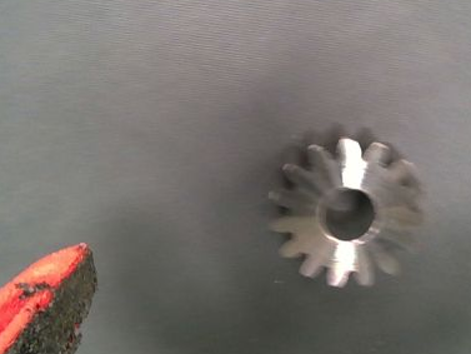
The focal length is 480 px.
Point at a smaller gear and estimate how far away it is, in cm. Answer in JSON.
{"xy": [349, 199], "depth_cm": 13.3}
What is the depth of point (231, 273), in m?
0.16
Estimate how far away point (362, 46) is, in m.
0.14
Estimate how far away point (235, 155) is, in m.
0.15
